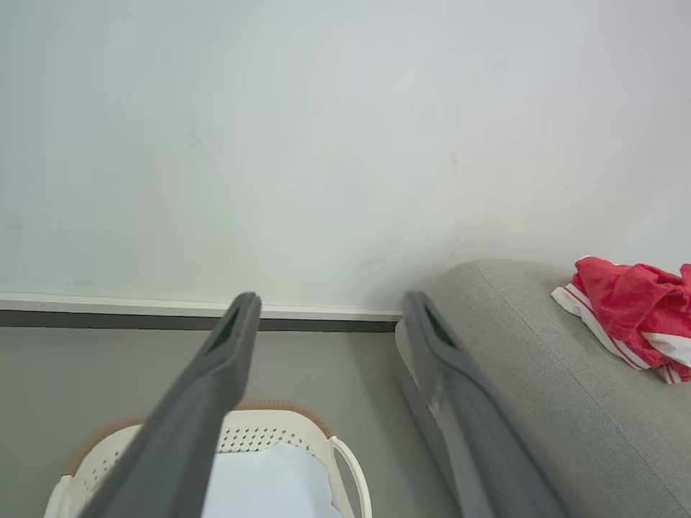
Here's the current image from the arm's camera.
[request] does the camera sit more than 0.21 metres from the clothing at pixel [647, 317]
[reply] Yes.
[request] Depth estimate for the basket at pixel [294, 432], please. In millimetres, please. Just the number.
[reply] 466
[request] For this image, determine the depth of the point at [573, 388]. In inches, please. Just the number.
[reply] 17.7
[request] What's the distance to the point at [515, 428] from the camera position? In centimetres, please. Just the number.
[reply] 6.4
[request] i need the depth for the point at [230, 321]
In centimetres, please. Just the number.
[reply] 9.3
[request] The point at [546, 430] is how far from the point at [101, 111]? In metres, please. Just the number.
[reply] 0.670
